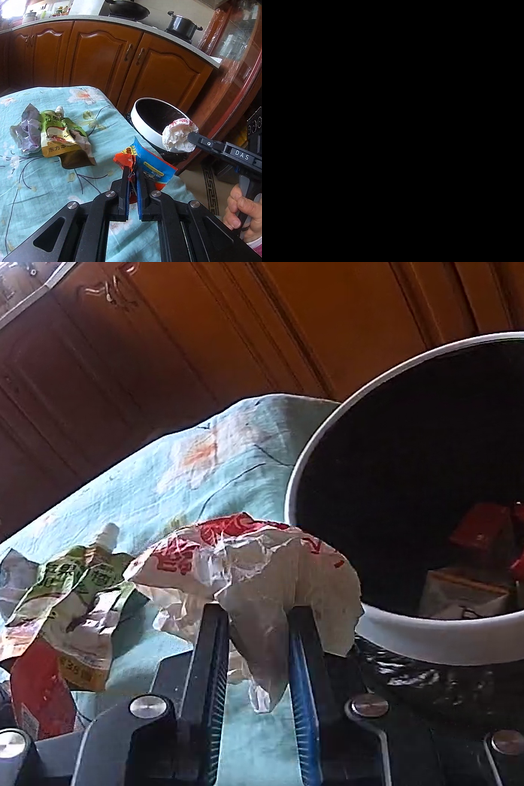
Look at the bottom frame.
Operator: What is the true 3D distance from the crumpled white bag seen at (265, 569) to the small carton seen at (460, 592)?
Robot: Approximately 14.7 centimeters.
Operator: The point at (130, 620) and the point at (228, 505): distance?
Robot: I'd say 9.8 centimeters.
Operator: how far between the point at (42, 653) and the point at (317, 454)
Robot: roughly 19.5 centimeters
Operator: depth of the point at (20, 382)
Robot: Roughly 139.6 centimeters.
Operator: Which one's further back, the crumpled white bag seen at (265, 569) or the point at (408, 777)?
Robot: The crumpled white bag seen at (265, 569), I'd say.
